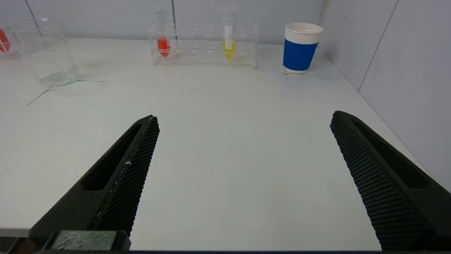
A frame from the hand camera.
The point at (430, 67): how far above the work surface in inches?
About 4.0 in
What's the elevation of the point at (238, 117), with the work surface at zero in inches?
About 0.0 in
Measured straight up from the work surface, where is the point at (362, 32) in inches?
About 3.7 in
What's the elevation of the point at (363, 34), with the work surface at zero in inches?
About 3.7 in
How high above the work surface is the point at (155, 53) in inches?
About 0.9 in
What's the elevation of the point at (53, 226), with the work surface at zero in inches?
About 6.0 in
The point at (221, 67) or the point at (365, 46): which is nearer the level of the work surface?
The point at (221, 67)
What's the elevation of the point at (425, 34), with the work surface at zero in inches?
About 5.3 in
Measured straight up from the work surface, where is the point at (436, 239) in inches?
About 6.2 in
